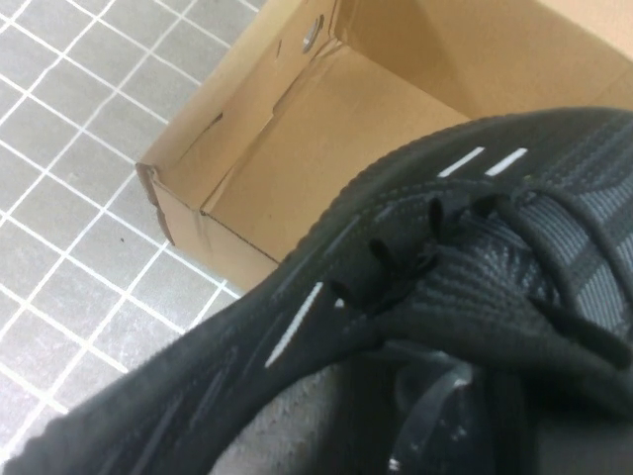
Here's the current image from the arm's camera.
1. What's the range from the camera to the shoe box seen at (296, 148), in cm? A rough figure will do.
Roughly 44 cm.
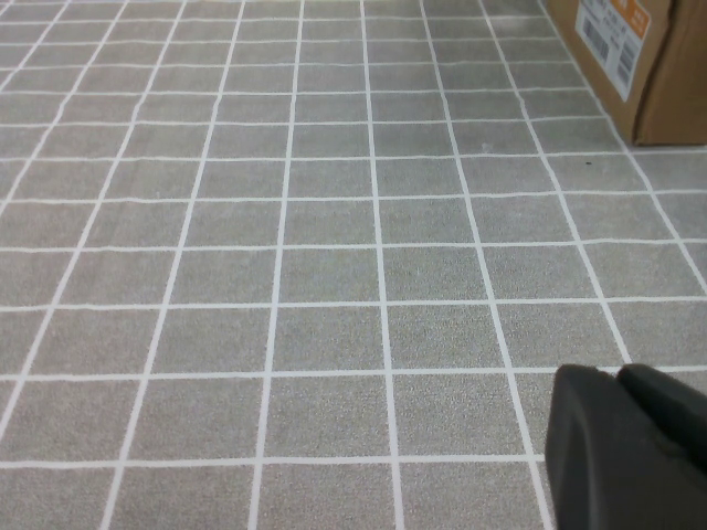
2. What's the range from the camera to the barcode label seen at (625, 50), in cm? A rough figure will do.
Roughly 39 cm.
